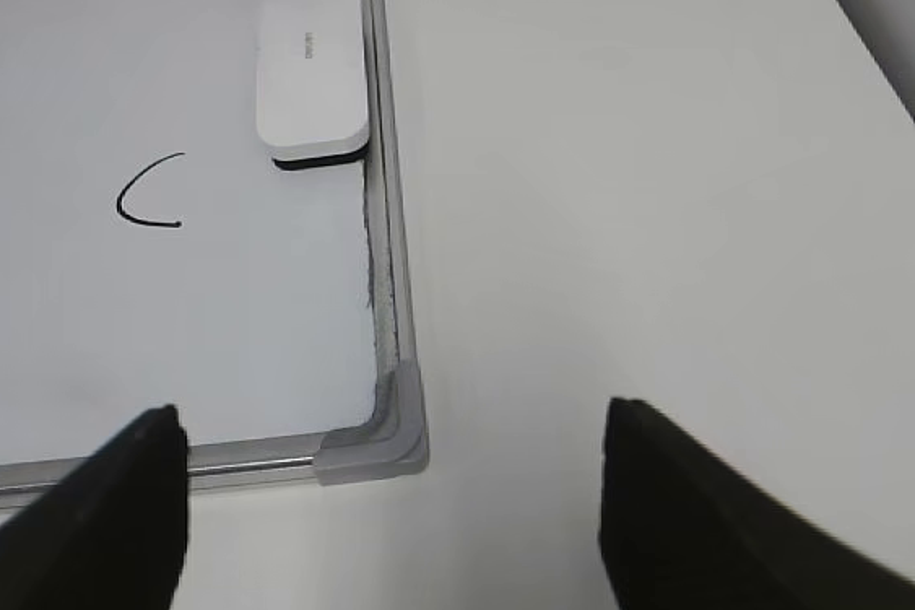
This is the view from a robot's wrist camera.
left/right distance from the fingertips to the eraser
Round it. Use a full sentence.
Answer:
To be in line with the eraser, the fingertips should slide 0.04 m left.
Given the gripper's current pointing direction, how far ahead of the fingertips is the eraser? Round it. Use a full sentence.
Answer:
The fingertips would draw level with the eraser after a forward move of 0.35 m.
